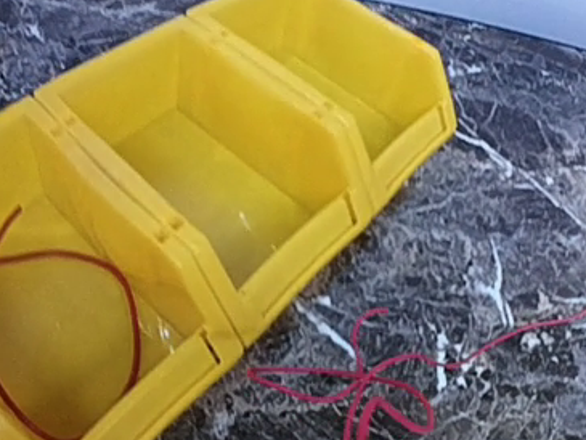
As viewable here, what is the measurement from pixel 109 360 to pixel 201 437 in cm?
6.5

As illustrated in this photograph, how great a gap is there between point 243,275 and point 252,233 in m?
0.032

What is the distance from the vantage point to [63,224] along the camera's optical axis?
0.326 meters

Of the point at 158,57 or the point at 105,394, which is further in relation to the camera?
the point at 158,57

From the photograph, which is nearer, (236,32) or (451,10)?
(236,32)

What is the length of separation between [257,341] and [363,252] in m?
0.096

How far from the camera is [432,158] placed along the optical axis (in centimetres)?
42.6

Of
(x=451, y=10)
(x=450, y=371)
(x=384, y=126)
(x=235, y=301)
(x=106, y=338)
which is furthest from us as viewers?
(x=451, y=10)

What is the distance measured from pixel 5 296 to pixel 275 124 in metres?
0.196

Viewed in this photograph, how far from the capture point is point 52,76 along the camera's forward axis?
15.88 inches

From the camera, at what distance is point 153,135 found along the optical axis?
0.382 meters

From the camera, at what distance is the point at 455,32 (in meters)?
0.541

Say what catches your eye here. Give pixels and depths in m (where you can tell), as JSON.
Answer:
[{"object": "yellow bins", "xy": [235, 179], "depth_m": 0.375}, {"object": "red cable", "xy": [366, 384]}]

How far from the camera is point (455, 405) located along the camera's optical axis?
12.25 inches

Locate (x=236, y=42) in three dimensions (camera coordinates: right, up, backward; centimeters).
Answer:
(-3.7, 11.3, -33.9)

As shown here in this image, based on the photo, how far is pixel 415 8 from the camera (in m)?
0.590

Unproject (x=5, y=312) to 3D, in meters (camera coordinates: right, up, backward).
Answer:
(-0.168, -0.055, -0.289)

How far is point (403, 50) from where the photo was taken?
1.270 ft
